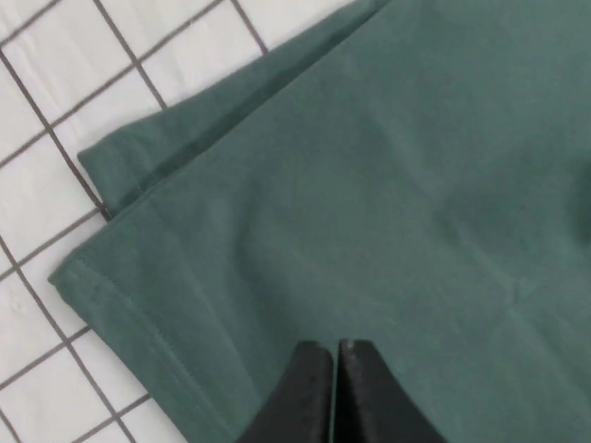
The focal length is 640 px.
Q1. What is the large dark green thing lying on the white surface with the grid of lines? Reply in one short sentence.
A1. It is a piece of folded cloth.

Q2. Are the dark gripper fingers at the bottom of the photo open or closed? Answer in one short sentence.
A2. The gripper looks closed, with only a thin gap between its fingers.

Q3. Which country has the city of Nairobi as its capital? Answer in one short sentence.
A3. Nairobi is the capital of Kenya.

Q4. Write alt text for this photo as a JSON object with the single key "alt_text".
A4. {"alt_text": "A dark green folded cloth on a white surface with a grid of dark lines, with the blurry dark tips of a gripper at the bottom edge."}

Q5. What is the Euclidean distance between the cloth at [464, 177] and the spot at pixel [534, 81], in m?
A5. ~0.044 m

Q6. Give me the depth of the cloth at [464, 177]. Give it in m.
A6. It's 0.248 m away.

